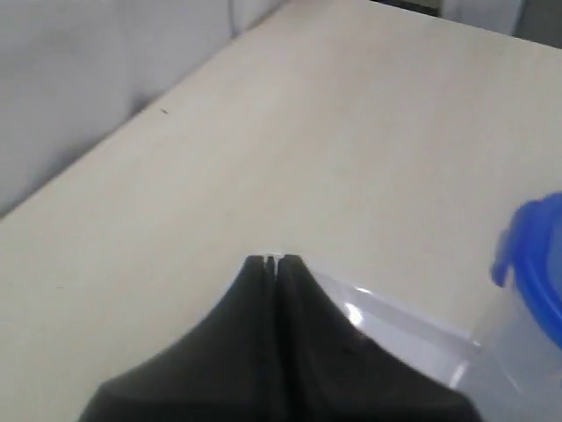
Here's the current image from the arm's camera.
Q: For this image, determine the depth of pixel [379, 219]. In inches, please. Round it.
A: 15
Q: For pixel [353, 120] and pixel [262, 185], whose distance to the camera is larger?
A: pixel [353, 120]
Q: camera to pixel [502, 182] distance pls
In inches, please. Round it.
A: 16
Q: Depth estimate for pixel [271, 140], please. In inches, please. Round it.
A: 18
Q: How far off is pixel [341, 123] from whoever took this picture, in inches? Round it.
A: 19
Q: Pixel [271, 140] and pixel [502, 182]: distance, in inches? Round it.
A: 9
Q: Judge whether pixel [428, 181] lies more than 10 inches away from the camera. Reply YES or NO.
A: YES
